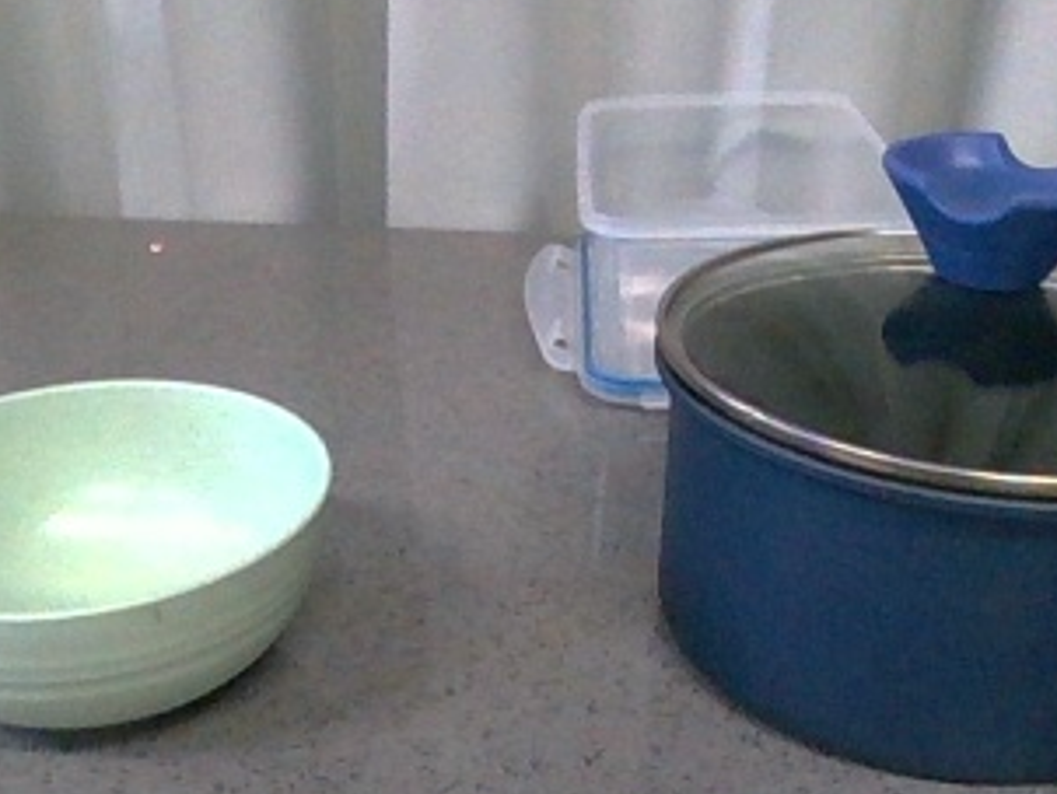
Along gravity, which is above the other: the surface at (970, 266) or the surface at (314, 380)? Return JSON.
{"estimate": "surface at (970, 266)"}

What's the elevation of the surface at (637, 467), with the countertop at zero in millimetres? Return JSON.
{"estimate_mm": 0}

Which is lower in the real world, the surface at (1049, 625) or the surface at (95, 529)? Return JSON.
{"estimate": "surface at (95, 529)"}

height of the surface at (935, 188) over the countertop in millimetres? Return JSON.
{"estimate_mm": 130}

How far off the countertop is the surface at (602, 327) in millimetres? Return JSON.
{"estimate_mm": 30}

